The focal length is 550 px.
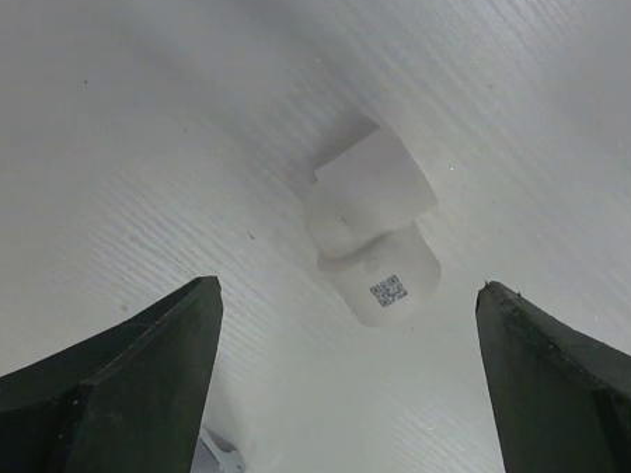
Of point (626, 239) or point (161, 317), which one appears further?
point (626, 239)

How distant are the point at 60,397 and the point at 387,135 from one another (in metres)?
0.143

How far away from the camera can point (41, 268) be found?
0.704 feet

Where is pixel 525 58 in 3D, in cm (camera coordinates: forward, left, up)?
(19.2, -7.6, 6.4)

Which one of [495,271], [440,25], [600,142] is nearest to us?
[440,25]

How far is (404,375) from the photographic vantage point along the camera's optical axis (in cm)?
25.0

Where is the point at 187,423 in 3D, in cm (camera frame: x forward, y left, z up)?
(12.4, 2.9, -4.2)

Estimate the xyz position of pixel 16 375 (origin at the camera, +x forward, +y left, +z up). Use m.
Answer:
(0.088, 0.047, -0.022)

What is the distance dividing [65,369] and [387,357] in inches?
6.90

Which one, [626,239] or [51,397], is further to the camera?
[626,239]

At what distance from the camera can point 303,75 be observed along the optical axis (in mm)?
190

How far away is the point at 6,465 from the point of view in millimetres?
62

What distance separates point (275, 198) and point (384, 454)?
14.5cm

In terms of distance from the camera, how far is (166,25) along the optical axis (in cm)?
18.0

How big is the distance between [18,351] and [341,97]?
16.6cm

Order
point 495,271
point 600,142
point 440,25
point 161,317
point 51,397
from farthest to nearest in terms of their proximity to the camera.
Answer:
point 495,271, point 600,142, point 440,25, point 161,317, point 51,397

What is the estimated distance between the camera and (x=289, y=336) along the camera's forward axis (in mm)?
236

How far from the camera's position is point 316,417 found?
10.12 inches

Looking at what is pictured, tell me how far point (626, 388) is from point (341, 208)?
0.115 m

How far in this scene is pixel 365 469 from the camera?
0.274 meters

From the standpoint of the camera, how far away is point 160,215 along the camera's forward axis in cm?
20.9

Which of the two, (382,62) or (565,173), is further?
(565,173)

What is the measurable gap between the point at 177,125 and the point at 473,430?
0.653ft
